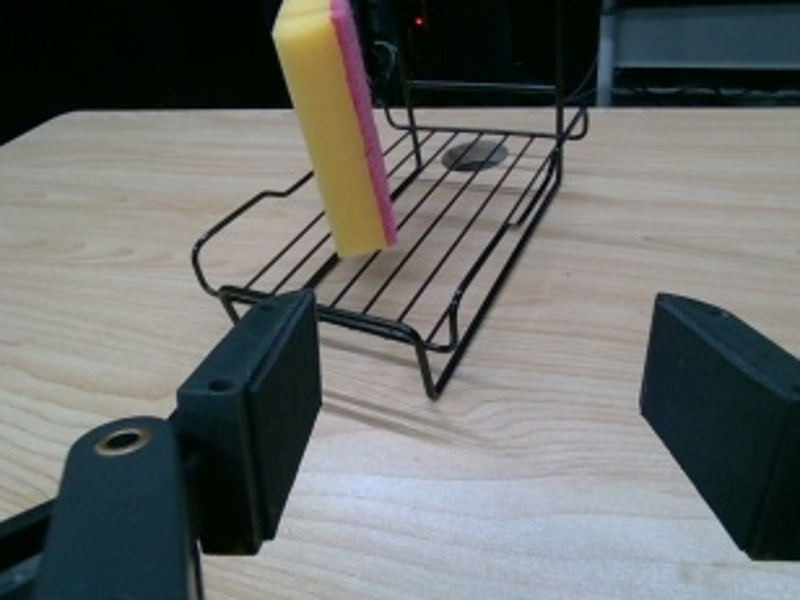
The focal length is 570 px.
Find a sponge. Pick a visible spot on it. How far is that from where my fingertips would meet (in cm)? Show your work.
Where the fingertips would meet: pixel (479, 354), depth ≈ 11.2 cm
Sponge: pixel (336, 123), depth ≈ 23.7 cm
Ahead = object depth - fingertip depth = 23.7 - 11.2 = 12.5 cm
Right of the fingertips ≈ -5.0 cm
Down from the fingertips ≈ -8.8 cm
Distance = sqrt(ahead^2 + right^2 + down^2) = sqrt(12.5^2 + (-5.0)^2 + (-8.8)^2) = 16.1 cm
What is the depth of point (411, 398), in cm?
25.4
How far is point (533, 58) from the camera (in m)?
1.973
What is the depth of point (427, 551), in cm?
20.1
